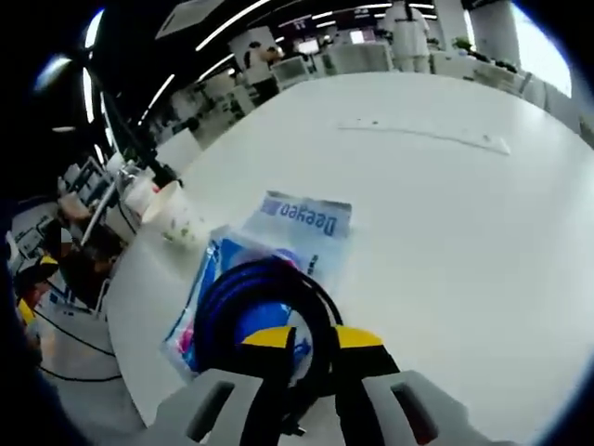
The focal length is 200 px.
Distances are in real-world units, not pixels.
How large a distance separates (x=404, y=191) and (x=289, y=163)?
0.174m

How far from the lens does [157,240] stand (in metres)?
0.306

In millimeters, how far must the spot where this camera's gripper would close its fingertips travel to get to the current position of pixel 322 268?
40

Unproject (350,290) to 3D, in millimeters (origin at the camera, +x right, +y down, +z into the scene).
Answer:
(33, 45, 145)

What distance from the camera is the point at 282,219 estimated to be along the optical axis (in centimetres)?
18.5

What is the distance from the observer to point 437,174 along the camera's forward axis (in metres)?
0.182

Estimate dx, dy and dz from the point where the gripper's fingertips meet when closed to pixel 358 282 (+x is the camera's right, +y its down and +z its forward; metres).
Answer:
(0.029, -0.017, 0.019)

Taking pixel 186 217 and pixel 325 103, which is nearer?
pixel 186 217

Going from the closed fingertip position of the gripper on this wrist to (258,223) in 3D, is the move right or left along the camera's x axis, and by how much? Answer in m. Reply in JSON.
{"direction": "left", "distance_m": 0.062}

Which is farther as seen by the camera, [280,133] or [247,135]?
[247,135]

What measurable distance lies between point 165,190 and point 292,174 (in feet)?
0.598

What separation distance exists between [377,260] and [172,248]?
0.988 ft

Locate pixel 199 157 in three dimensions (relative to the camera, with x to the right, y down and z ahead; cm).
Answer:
(-33.6, -23.3, 50.8)

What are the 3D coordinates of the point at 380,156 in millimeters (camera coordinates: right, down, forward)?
(94, -98, 228)

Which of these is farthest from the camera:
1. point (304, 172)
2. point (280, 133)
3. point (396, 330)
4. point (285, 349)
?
point (280, 133)

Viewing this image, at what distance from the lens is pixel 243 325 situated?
5.19 inches

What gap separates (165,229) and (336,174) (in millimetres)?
222

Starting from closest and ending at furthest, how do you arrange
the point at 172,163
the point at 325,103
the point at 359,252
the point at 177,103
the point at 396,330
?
the point at 396,330, the point at 359,252, the point at 325,103, the point at 172,163, the point at 177,103

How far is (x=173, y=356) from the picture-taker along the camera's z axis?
117 millimetres

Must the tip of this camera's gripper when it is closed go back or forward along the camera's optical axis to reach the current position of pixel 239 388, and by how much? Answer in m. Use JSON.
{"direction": "back", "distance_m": 0.079}

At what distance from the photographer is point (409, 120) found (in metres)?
0.267

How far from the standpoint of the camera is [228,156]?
0.400 metres

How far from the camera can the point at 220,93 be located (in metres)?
3.365

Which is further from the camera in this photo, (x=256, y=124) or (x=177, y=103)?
(x=177, y=103)

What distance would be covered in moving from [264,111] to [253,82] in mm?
2782

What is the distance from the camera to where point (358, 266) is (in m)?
0.155

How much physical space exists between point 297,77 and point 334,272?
2.787m
